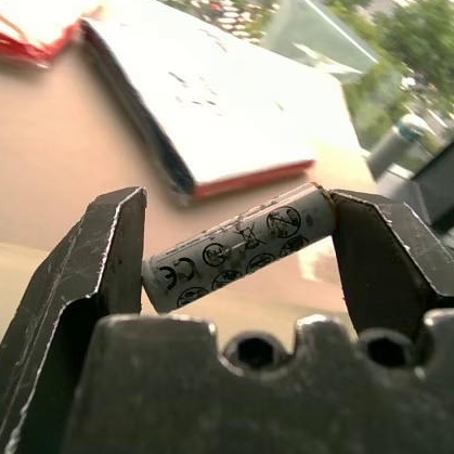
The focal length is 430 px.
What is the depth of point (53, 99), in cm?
30.9
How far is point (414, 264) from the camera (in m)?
0.066
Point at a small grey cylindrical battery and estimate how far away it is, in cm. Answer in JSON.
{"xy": [240, 246], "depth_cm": 10.2}
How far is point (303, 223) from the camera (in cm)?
10.2
